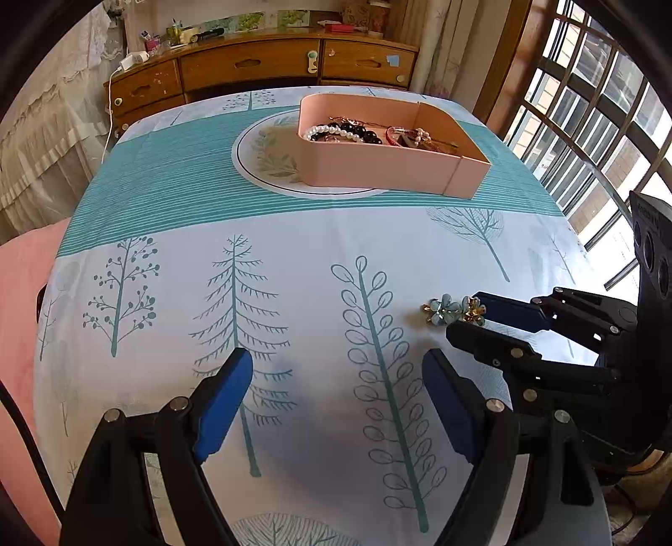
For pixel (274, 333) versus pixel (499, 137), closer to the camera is pixel (274, 333).
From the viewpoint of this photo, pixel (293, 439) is 12.2 cm away.
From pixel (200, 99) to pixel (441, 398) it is 107.7 cm.
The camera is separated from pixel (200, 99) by 67.3 cm.
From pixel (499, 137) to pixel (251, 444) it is 100.9 cm.
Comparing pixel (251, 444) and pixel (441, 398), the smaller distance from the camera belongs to pixel (441, 398).
